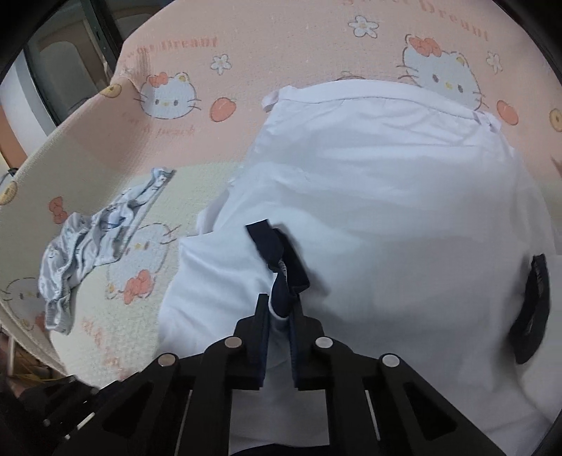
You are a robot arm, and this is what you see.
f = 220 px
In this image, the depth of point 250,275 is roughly 14.1 centimetres.
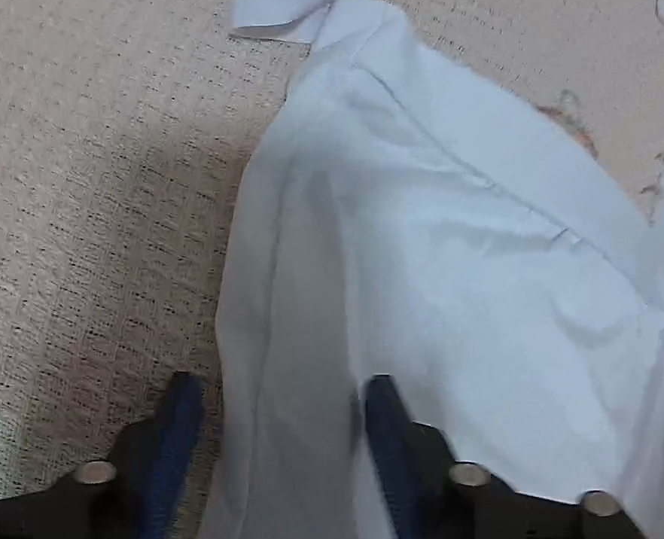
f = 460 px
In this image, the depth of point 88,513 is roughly 5.7 centimetres.
